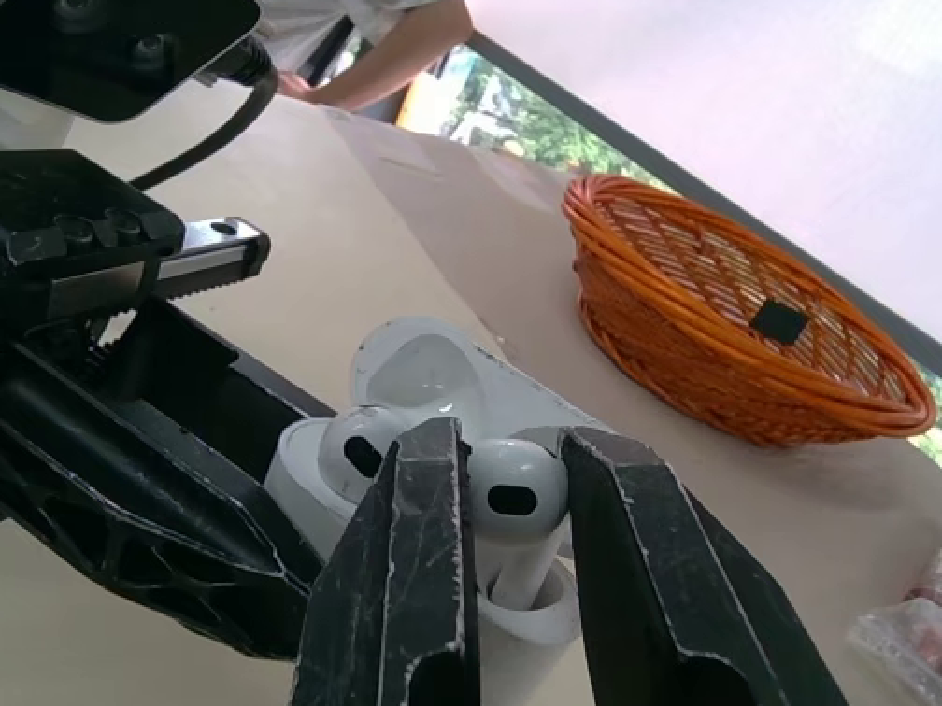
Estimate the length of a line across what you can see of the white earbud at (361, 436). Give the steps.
Physical size ≈ 1.3 cm
Edge pixels: (329, 486), (381, 408)
Size in pixels = √((381 - 329)² + (486 - 408)²) = 94 px
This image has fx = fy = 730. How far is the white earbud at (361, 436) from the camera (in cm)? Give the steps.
Distance from the camera = focal length · physical size / size in pixels = 730 · 1.3 / 94 = 10.1 cm
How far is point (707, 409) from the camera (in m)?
0.419
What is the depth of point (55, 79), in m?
0.120
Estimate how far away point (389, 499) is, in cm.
7.8
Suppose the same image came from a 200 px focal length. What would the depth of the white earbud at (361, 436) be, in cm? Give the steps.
Distance from the camera = focal length · physical size / size in pixels = 200 · 1.3 / 94 = 2.8 cm
